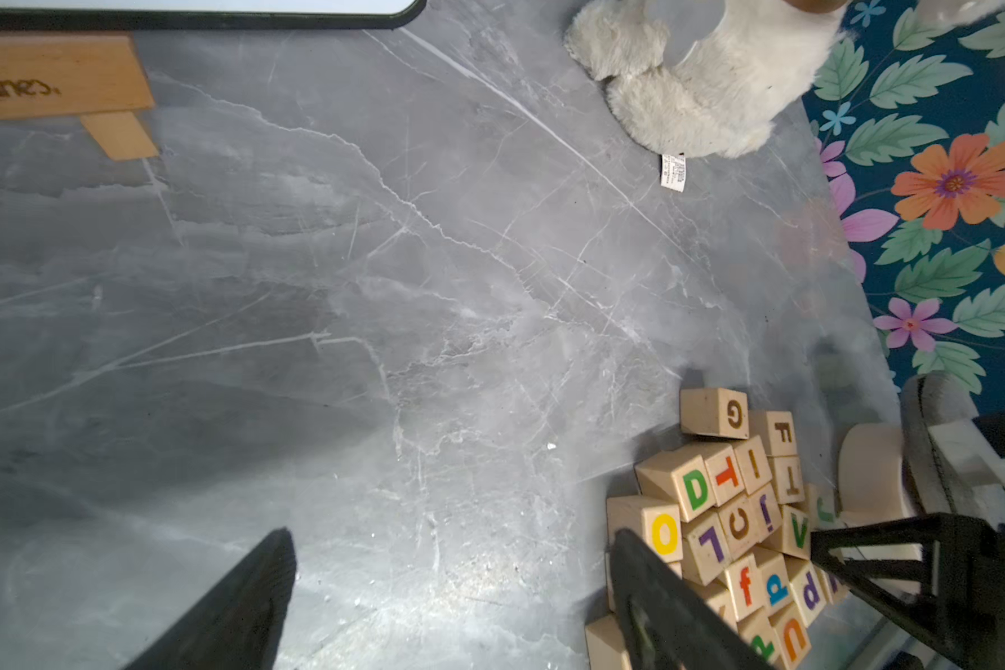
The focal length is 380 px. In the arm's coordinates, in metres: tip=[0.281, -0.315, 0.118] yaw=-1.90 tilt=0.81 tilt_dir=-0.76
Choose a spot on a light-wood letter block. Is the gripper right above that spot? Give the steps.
Light-wood letter block: at (711, 408)
Going straight down, the gripper lands at: (375, 493)
Error right in the picture: about 0.221 m
Error up in the picture: about 0.043 m
Picture right, in the arm's axes = (cos(yaw), sin(yaw)) = (cos(-1.90), sin(-1.90)) = (-0.323, -0.946)
Picture up, in the arm's axes = (-sin(yaw), cos(yaw)) = (0.946, -0.323)
Move = error right * picture right + error up * picture up = 0.221 * (-0.323, -0.946) + 0.043 * (0.946, -0.323) = (-0.031, -0.223) m
Goal = tip + move = (0.281, -0.315) + (-0.031, -0.223) = (0.250, -0.538) m
Distance to move = sqrt((-0.031)^2 + (-0.223)^2) = 0.225 m
Lined up (within 0.02 m)? 0.225 >= 0.02, so no
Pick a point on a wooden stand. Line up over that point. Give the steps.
Wooden stand: at (46, 74)
Going straight down, the gripper lands at: (375, 493)
Error right in the picture: about -0.122 m
Error up in the picture: about 0.132 m
Picture right, in the arm's axes = (cos(yaw), sin(yaw)) = (cos(-1.90), sin(-1.90)) = (-0.323, -0.946)
Picture up, in the arm's axes = (-sin(yaw), cos(yaw)) = (0.946, -0.323)
Move = error right * picture right + error up * picture up = -0.122 * (-0.323, -0.946) + 0.132 * (0.946, -0.323) = (0.164, 0.073) m
Goal = tip + move = (0.281, -0.315) + (0.164, 0.073) = (0.445, -0.242) m
Distance to move = sqrt(0.164^2 + 0.073^2) = 0.180 m
Lined up before the move (within 0.02 m)? 0.180 >= 0.02, so no
